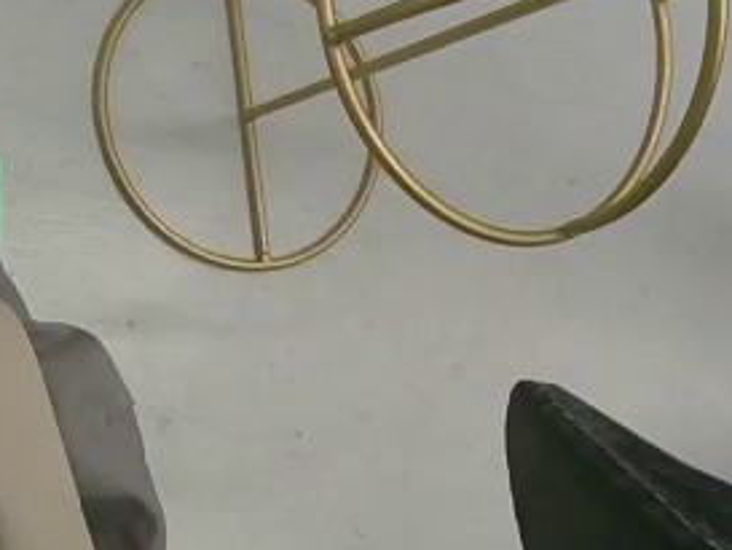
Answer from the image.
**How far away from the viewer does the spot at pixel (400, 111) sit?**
About 0.530 metres.

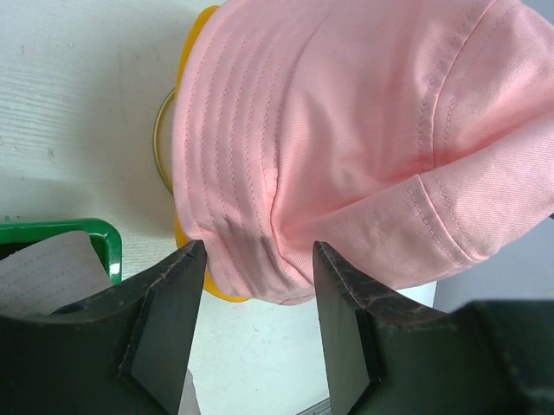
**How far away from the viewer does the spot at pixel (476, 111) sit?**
About 0.152 metres.

